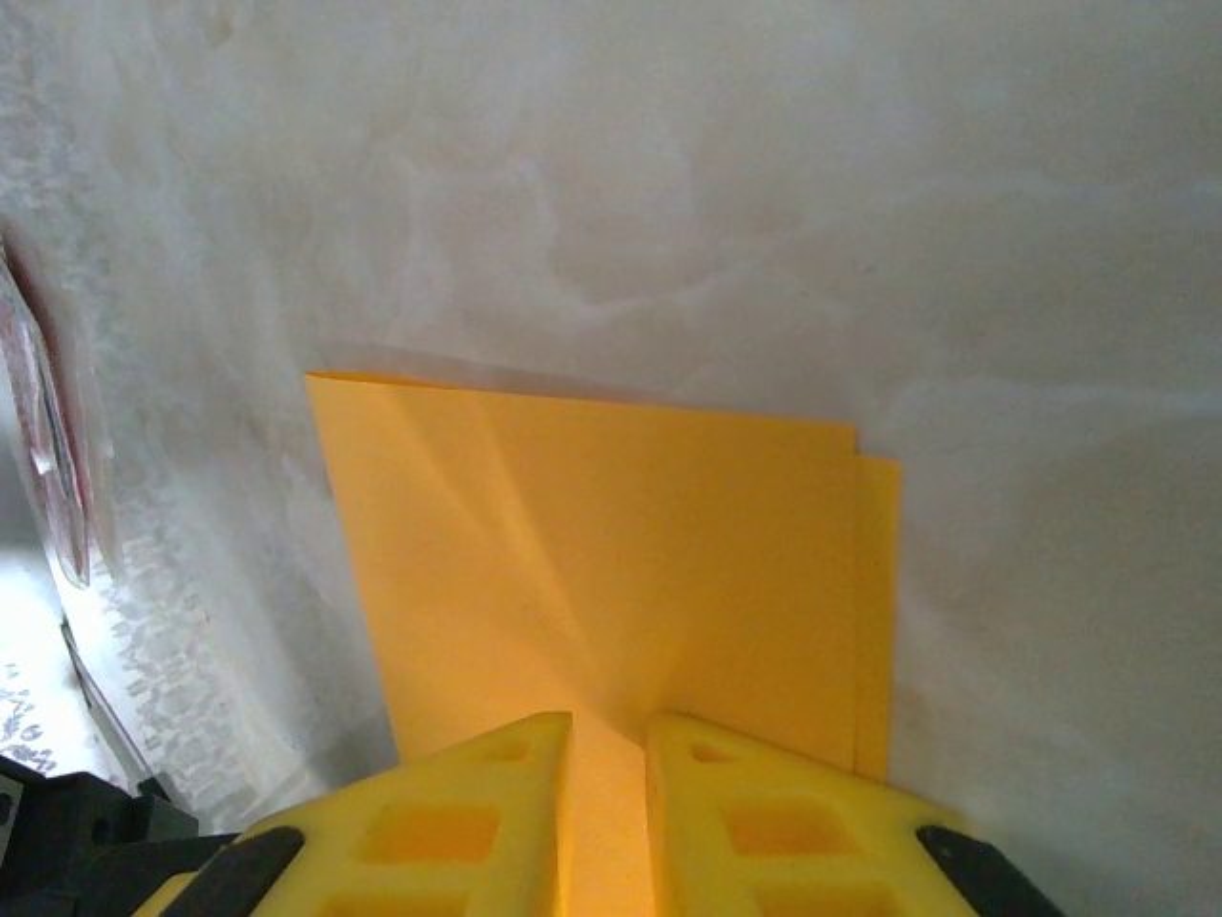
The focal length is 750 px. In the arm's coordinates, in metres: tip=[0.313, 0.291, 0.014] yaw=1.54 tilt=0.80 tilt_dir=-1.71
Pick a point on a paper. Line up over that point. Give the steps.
Paper: pixel (629, 556)
Spot straight below the gripper: (635, 737)
Gap right in the image ≈ -0.001 m
Gap up in the image ≈ 0.026 m
Image right, in the arm's axes = (cos(yaw), sin(yaw)) = (cos(1.54), sin(1.54)) = (0.031, 1.000)
Image up, in the arm's axes = (-sin(yaw), cos(yaw)) = (-1.000, 0.031)
Move = gap right * image right + gap up * image up = -0.001 * (0.031, 1.000) + 0.026 * (-1.000, 0.031) = (-0.026, 0.000) m
Goal = tip + move = (0.313, 0.291) + (-0.026, 0.000) = (0.287, 0.291) m
Length of the move = sqrt((-0.026)^2 + 0.000^2) = 0.026 m
Lined up before moving (within 0.02 m)? 0.026 >= 0.02, so no
